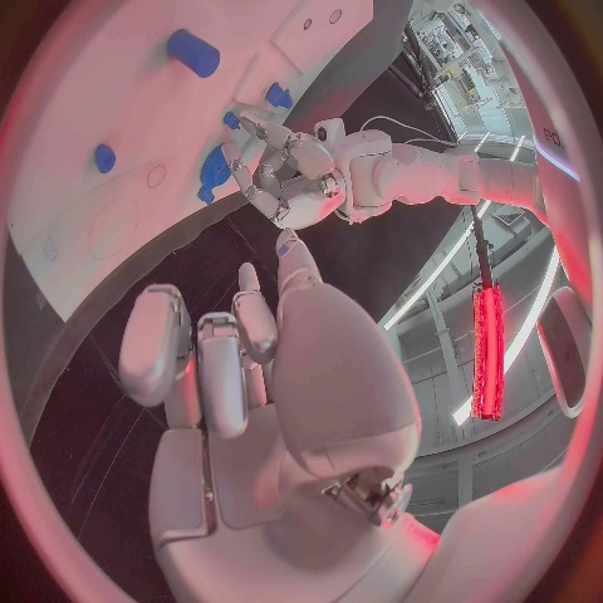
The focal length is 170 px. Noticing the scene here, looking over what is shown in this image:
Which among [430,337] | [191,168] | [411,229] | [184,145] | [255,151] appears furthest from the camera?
[430,337]

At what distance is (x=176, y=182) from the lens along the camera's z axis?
164 mm

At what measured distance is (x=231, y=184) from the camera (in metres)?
0.30

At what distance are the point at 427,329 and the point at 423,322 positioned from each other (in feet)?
0.48

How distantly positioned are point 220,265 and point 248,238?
19.9cm

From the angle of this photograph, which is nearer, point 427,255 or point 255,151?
point 255,151

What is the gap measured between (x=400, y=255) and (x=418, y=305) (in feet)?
7.89

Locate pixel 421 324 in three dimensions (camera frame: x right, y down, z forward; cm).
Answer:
(222.6, 34.4, 252.4)

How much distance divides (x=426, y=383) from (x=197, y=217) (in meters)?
2.97

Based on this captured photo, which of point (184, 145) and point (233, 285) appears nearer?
point (184, 145)

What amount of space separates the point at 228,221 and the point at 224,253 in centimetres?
14.6

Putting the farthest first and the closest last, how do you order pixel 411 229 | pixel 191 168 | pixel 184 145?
pixel 411 229 → pixel 191 168 → pixel 184 145

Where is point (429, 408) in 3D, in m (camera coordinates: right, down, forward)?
(1.863, 1.215, 1.764)

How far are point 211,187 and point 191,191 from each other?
0.102ft

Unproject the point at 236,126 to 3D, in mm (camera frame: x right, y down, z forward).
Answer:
(-80, -190, 177)

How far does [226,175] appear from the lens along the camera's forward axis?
22.3 centimetres

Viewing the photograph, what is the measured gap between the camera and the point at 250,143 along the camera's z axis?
0.807 ft

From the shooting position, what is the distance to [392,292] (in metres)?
1.04

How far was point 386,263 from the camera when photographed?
0.95 metres

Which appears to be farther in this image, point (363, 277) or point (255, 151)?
point (363, 277)

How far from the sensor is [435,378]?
1.89 metres

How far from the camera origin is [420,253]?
898 mm

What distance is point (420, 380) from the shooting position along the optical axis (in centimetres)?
212.0
